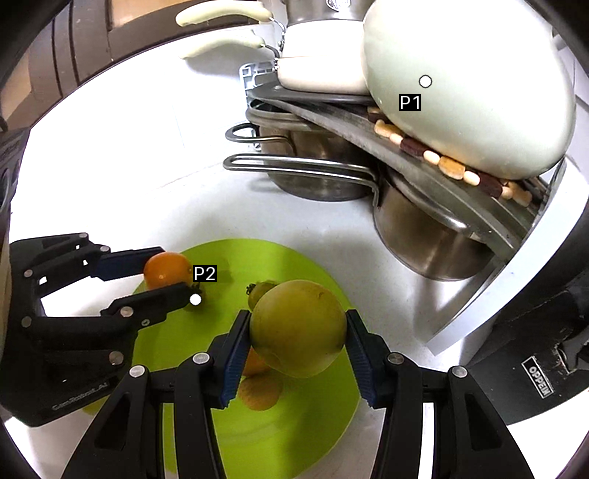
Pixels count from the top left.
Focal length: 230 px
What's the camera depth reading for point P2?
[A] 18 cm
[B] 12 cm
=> [A]
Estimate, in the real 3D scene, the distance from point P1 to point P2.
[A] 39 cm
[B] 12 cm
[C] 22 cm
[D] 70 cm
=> [C]
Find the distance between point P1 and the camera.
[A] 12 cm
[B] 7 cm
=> [B]
